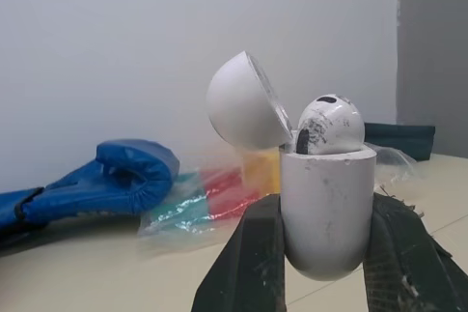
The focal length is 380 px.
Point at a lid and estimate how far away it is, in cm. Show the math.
Pixel: (247, 115)
Opposite edges: (221, 67), (264, 148)
Size in pixels = √((264 - 221)² + (148 - 67)²) = 92 px
Actual size ≈ 2.0 cm
Depth = focal length × actual size / size in pixels = 380 × 2.0 / 92 = 8.3 cm
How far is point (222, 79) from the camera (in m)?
0.08
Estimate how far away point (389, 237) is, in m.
0.07
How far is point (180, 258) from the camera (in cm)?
38.9
